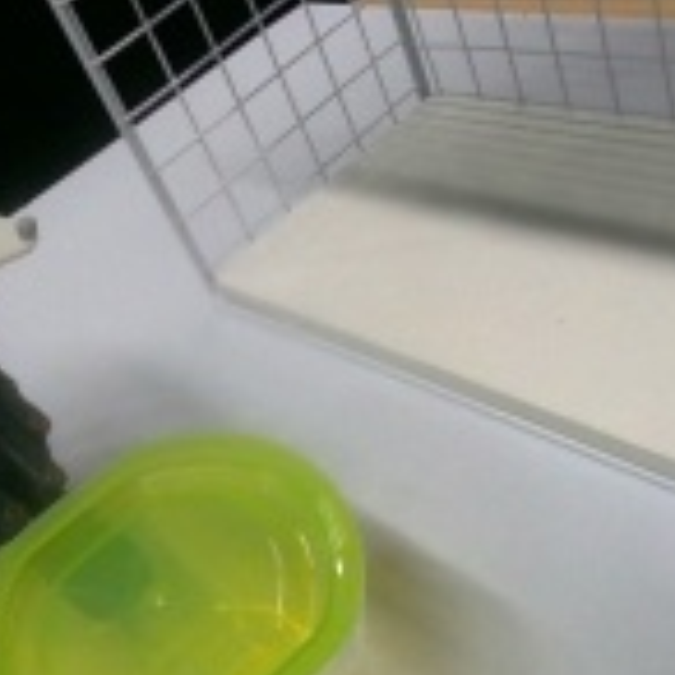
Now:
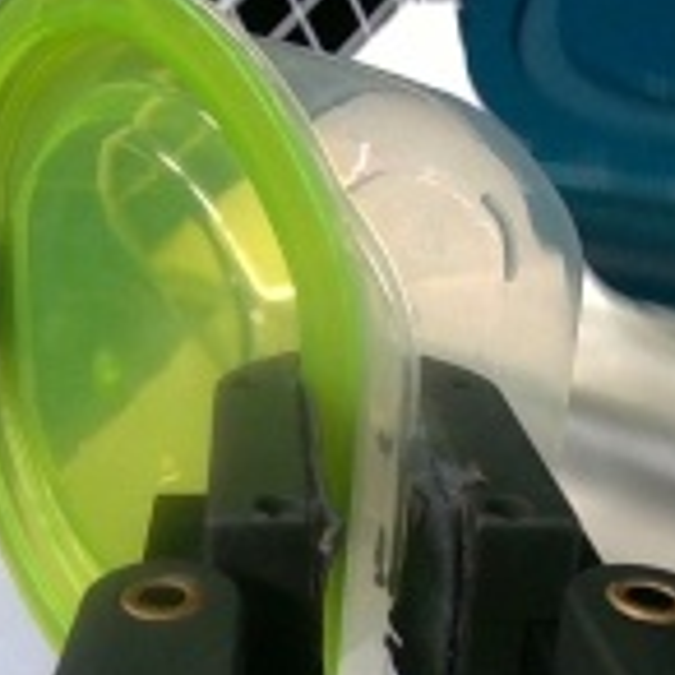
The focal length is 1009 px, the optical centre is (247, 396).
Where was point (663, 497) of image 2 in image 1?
[511, 214]
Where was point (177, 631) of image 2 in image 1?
on the gripper
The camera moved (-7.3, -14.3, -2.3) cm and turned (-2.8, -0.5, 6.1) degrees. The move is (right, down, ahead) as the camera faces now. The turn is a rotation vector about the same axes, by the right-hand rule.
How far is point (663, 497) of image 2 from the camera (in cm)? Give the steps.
In image 1: (511, 214)
Lens distortion: small
Corrected for the turn = (511, 214) rotated by (2.8, 0.5, -6.1) degrees = (500, 134)
Disparity in y = 134 - 497 = -363 px
Pixels from centre = 134 - 396 = -262 px
Depth = (focal length * move down - pixels from centre * move ahead) / disparity = (1009 * (-14.3) - (-262) * (-2.3)) / (-363) = (-14428.7 - 602.6) / (-363) = -15031.3 / (-363) = 41.4 cm
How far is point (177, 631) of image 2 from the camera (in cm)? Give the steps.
In image 1: it moves with the camera, so can't triangulate
Estimated depth ≈ 6.6 cm
